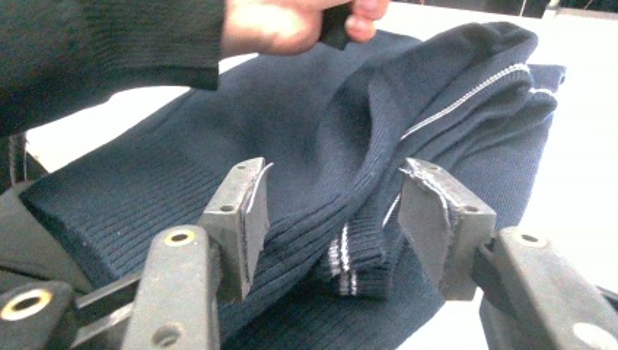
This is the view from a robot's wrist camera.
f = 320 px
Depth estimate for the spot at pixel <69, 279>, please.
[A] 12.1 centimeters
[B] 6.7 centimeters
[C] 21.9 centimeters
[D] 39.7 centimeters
C

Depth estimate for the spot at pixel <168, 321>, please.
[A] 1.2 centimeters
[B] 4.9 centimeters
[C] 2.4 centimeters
B

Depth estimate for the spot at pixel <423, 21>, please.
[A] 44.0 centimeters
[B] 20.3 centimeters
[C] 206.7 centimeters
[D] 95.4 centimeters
A

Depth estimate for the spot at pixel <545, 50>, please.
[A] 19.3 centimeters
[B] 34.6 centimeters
B

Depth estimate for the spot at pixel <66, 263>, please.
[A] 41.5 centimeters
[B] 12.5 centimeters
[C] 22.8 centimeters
C

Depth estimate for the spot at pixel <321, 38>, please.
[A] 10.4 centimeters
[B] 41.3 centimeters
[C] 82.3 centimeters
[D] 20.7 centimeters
D

